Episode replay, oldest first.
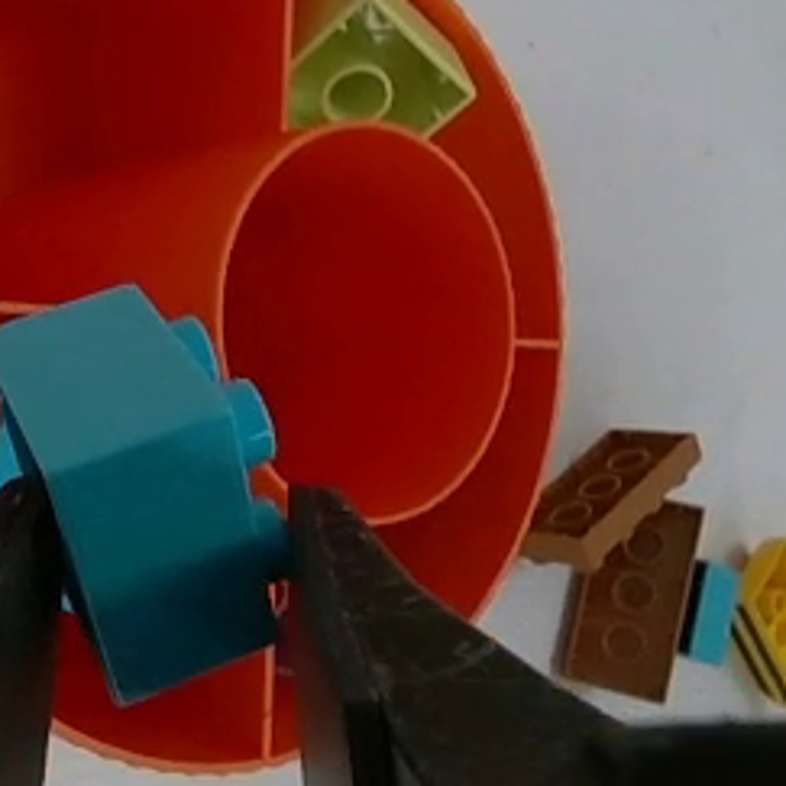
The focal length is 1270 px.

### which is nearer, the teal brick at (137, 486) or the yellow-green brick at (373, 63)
The teal brick

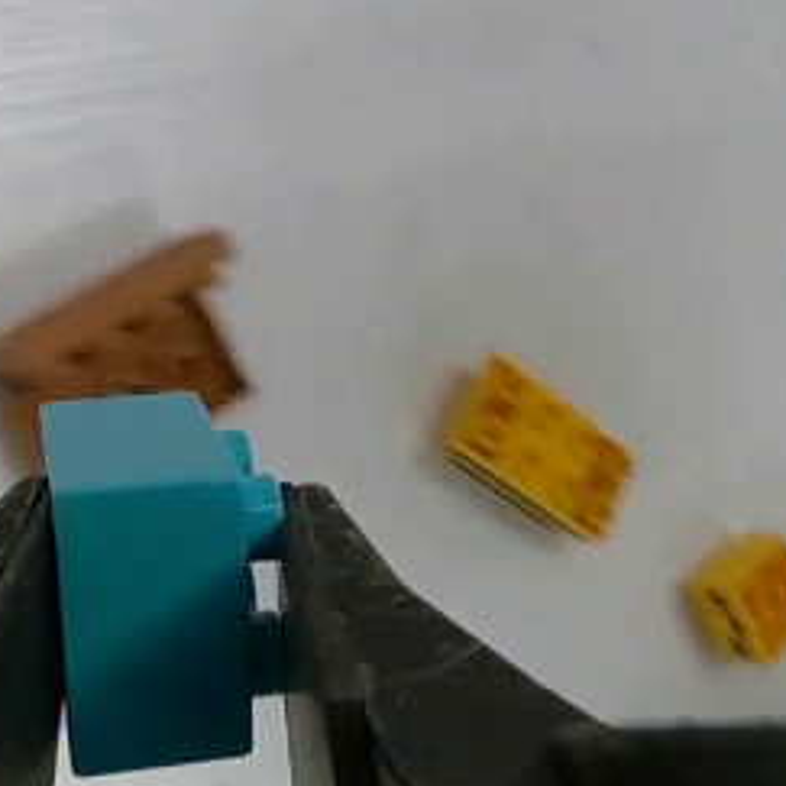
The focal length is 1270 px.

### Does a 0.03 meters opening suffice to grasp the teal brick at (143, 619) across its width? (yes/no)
Yes

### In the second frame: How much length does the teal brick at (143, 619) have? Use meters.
0.042 meters

